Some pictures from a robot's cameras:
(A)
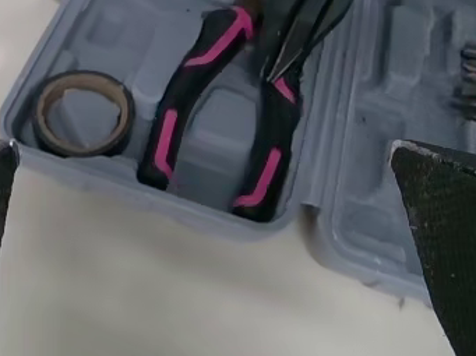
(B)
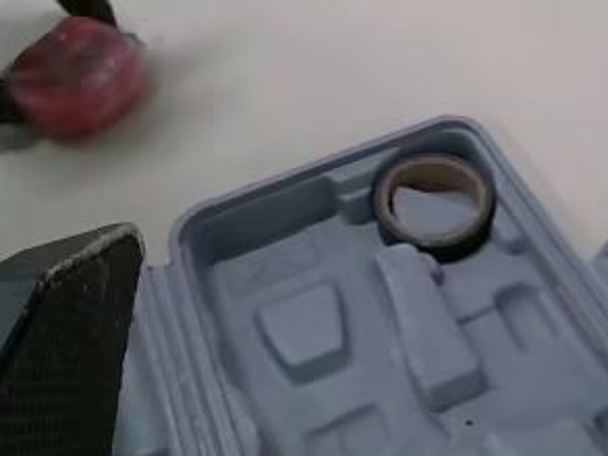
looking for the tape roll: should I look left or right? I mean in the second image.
right
